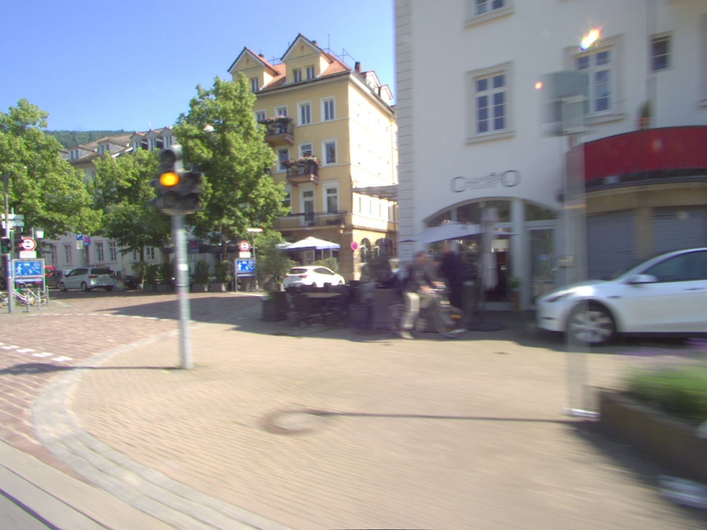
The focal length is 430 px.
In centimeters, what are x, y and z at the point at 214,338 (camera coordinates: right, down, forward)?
(-308, 157, 984)

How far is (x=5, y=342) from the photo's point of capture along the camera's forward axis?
9.53 m

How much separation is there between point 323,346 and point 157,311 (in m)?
9.12

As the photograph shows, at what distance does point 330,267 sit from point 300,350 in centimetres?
2135

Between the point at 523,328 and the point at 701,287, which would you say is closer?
the point at 701,287

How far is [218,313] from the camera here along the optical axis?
14243 mm

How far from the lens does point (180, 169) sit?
22.1 feet

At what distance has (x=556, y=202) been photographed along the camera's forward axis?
11.5m

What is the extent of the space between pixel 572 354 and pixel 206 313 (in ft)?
37.2

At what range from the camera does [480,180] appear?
1272 cm

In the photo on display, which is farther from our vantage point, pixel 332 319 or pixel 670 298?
pixel 332 319

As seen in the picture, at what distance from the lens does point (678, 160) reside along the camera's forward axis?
8173 millimetres

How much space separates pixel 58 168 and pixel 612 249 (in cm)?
2882

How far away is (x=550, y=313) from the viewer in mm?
7666

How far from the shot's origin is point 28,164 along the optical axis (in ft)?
81.9

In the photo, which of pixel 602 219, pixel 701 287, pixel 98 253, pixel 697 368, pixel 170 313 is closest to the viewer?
pixel 697 368

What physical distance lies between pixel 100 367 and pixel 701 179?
11.1m

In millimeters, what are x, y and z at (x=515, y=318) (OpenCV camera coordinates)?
(4297, 1352, 11227)

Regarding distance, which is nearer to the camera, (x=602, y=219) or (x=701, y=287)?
(x=701, y=287)

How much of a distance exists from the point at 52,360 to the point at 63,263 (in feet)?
147

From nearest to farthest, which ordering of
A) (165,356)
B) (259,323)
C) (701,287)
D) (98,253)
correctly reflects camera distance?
(701,287), (165,356), (259,323), (98,253)

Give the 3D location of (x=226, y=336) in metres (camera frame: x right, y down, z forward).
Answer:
(-2.89, 1.57, 10.12)

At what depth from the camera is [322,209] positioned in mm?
32978
